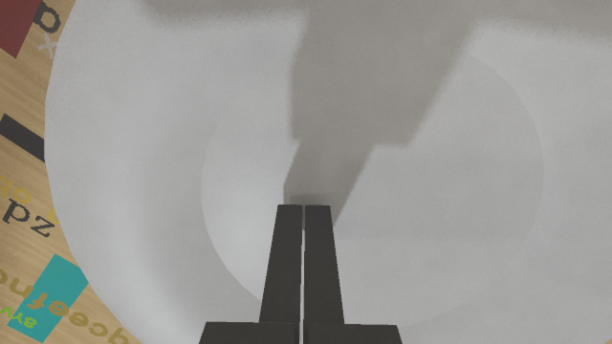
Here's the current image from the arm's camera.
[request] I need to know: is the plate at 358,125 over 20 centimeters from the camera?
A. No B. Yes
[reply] A.
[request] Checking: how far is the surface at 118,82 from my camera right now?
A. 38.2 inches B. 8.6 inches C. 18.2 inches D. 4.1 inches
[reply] D.
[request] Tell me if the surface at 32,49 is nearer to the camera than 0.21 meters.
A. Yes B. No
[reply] A.
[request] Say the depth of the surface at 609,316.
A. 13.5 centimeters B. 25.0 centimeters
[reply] A.
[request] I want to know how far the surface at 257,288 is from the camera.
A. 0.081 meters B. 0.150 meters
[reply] B.
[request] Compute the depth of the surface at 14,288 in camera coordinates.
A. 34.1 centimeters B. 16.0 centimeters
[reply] B.
